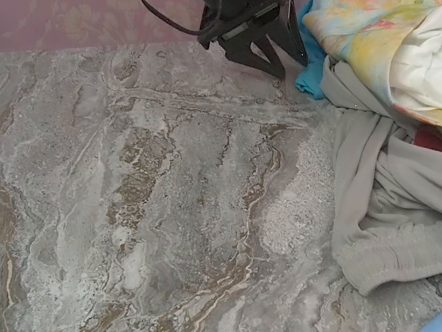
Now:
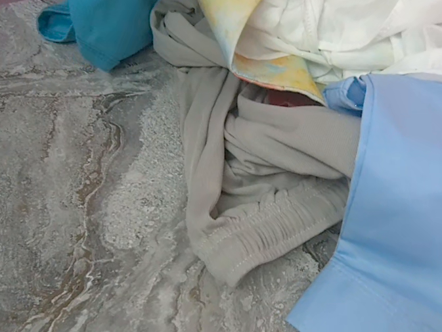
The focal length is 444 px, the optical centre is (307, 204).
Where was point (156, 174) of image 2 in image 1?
[308, 197]
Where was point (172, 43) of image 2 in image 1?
[338, 85]
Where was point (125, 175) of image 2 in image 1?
[282, 193]
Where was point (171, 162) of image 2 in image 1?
[321, 189]
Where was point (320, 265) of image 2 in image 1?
out of view
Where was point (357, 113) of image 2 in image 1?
out of view
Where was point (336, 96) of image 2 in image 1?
out of view
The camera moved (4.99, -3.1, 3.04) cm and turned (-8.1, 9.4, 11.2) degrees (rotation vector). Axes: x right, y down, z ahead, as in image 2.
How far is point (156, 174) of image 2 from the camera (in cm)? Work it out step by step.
Same point in image 1: (308, 197)
Lens distortion: small
Without the rotation = (308, 197) rotated by (8.1, -9.4, -11.2) degrees = (227, 141)
Parallax in x = 227 - 156 = 71 px
Pixels from centre = 227 - 307 = -80 px
Depth = (focal length * move right - pixels from centre * move ahead) / parallax = (444 * 4.99 - (-80) * 3.04) / 71 = (2215.56 - (-243.2)) / 71 = 2458.76 / 71 = 34.6 cm
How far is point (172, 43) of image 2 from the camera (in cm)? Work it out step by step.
Same point in image 1: (338, 85)
Lens distortion: small, but non-square pixels can throw off triangulation
Depth: about 39.9 cm
